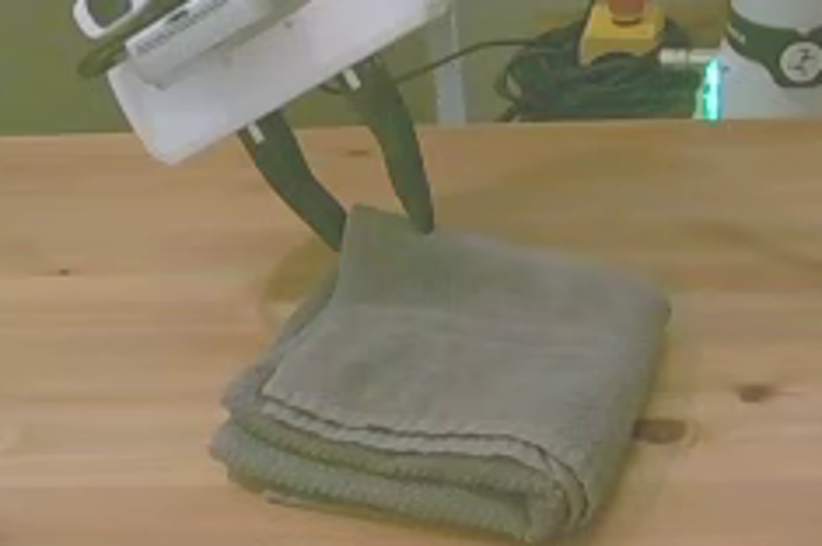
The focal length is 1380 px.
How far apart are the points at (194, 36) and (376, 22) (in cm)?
11.0
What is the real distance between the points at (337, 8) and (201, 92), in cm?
10.0
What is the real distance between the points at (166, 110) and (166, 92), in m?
0.010
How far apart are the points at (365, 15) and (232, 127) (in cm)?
11.3
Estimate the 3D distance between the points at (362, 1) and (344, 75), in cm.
4.6
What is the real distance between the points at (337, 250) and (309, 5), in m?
0.143
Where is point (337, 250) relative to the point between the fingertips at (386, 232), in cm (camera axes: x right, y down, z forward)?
-2.8, 1.0, 0.2
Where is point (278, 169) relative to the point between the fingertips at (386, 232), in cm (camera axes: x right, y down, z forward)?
-6.0, -3.6, -0.9
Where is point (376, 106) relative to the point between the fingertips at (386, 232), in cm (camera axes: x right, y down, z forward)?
0.0, -6.8, -3.8
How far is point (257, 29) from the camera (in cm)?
74.4
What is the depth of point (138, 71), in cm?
77.1
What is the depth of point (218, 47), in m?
0.756
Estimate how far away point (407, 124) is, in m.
0.766
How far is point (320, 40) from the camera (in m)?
0.736
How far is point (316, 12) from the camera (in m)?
0.731
